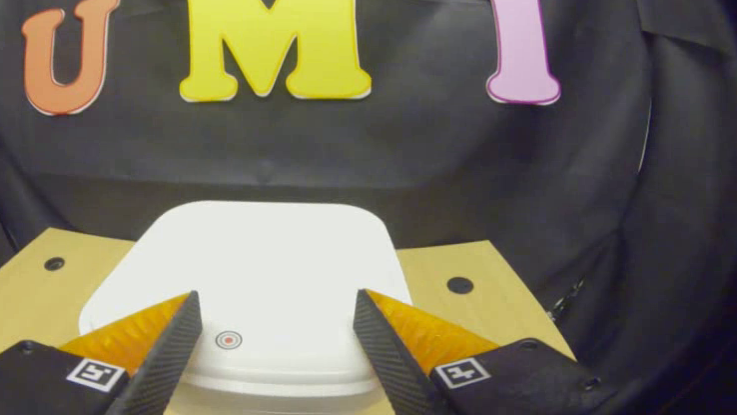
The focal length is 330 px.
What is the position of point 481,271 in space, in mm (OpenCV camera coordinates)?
(252, 160, 648)

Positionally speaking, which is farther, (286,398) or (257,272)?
(257,272)

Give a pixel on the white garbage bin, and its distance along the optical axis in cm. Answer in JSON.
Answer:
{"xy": [255, 260], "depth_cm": 20.8}

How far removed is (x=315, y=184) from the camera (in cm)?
56.8

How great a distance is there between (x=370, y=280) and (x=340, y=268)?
0.024 m

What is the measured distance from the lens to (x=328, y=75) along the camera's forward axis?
48.2cm

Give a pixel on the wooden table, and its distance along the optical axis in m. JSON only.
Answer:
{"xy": [34, 311], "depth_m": 0.301}

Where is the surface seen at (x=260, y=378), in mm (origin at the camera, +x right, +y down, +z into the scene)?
(-44, 99, 130)

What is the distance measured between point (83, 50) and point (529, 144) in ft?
3.086

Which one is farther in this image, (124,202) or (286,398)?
(124,202)

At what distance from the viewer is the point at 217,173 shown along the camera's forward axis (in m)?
0.534

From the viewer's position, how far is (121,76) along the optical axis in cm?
41.1

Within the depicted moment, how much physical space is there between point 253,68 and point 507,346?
0.538 m

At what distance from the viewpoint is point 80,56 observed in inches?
14.25

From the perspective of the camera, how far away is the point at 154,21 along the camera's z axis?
38.0 cm

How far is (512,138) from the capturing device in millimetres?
574

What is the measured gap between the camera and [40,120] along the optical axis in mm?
390

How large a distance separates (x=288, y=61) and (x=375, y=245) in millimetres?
397

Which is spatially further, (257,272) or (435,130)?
(435,130)
